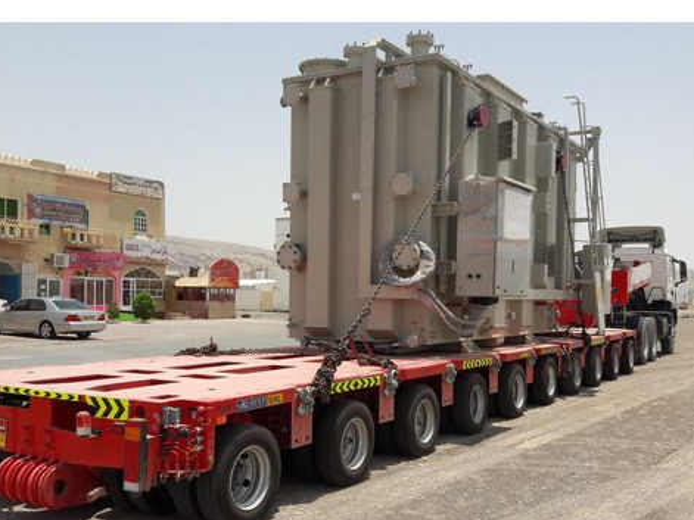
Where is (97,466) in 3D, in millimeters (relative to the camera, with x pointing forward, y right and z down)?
(5215, -1748, 1448)

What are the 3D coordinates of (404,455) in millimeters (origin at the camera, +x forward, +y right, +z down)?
(7895, 612, 2086)

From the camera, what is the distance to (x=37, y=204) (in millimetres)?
37305

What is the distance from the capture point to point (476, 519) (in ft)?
19.0

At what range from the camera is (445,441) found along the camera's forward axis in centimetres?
880

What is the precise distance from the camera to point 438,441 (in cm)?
879

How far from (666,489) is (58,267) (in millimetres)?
35561

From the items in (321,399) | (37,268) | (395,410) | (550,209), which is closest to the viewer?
(321,399)

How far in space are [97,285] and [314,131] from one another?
110ft

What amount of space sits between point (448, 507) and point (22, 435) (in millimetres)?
3403

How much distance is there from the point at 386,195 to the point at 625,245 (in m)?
15.7

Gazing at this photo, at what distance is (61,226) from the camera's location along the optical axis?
38.3 m

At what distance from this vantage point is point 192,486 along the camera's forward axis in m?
5.31

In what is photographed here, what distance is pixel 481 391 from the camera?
30.8ft

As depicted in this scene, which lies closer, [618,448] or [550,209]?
[618,448]

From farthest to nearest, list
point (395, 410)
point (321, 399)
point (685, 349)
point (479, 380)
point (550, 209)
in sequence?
1. point (685, 349)
2. point (550, 209)
3. point (479, 380)
4. point (395, 410)
5. point (321, 399)

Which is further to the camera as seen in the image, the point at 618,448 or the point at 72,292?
the point at 72,292

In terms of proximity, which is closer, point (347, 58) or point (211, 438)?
point (211, 438)

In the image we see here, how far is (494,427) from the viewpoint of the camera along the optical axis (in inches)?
383

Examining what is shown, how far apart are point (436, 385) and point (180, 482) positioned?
410cm

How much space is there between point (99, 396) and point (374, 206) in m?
4.96

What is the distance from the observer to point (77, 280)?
39.4 meters

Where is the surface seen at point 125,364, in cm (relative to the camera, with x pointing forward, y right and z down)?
(765, -226, 107)
